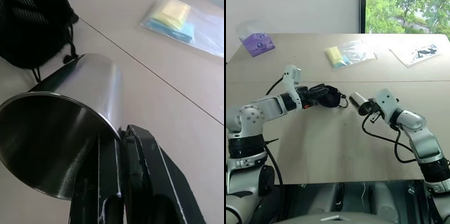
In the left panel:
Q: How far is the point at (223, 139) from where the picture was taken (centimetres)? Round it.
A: 21
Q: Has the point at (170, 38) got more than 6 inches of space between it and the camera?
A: yes
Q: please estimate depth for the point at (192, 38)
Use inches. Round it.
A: 14
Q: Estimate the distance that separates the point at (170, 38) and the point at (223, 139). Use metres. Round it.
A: 0.20
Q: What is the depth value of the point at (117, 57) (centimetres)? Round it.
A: 27
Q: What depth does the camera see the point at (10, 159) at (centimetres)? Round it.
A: 9
